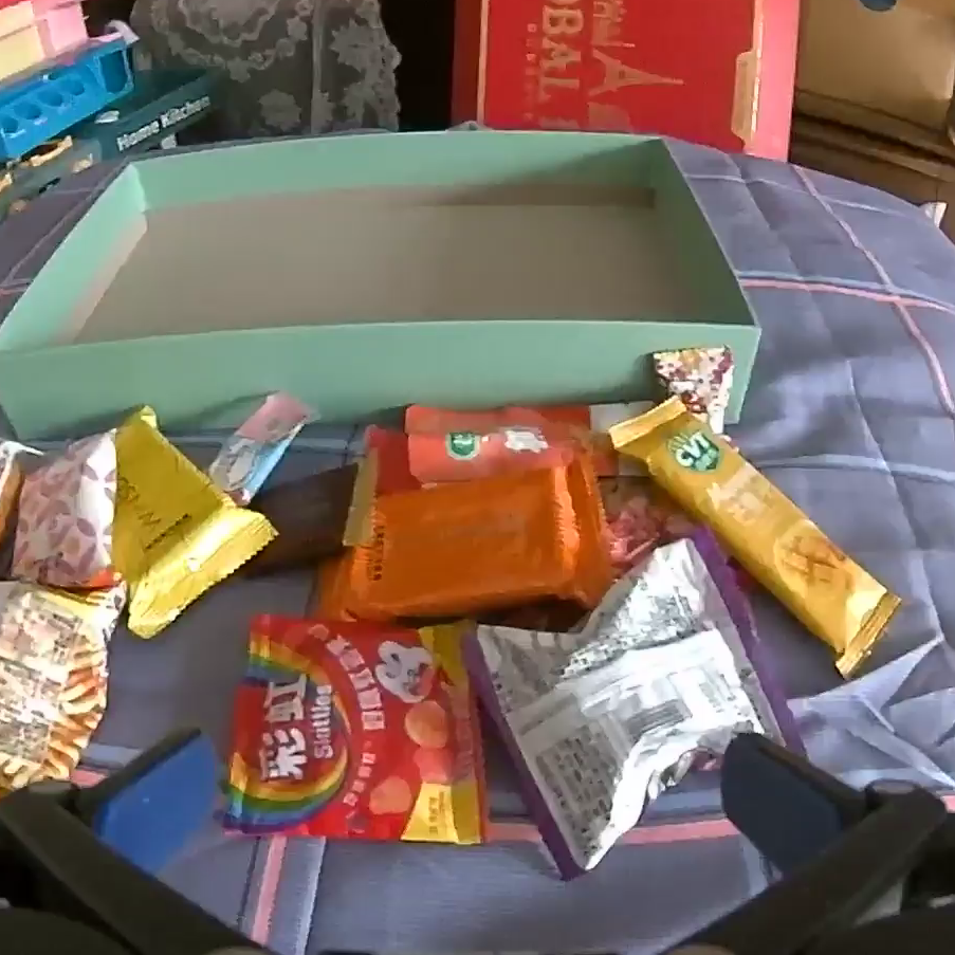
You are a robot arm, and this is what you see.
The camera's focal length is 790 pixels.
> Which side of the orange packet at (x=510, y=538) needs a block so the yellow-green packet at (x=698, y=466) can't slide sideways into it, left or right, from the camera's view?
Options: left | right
right
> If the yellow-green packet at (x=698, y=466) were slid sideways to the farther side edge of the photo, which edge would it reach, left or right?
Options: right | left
left
